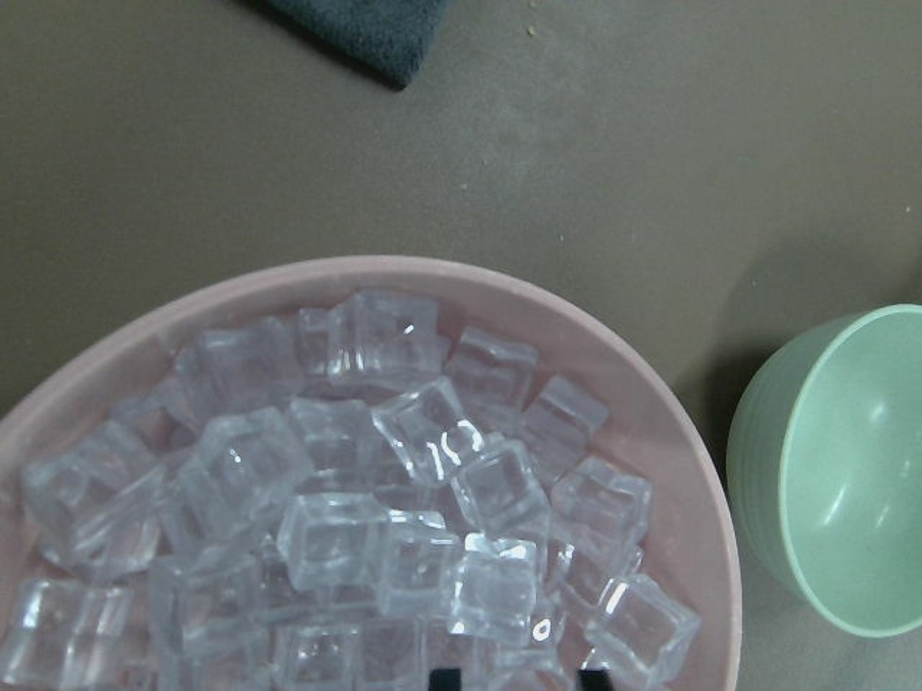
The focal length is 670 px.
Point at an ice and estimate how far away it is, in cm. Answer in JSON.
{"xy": [565, 416], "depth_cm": 19.6}
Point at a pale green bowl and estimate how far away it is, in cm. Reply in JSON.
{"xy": [824, 452], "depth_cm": 32.2}
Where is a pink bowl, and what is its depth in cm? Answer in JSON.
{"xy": [649, 435], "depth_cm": 18.9}
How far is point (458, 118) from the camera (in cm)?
25.6
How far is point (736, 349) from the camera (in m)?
0.311
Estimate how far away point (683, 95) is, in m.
0.293
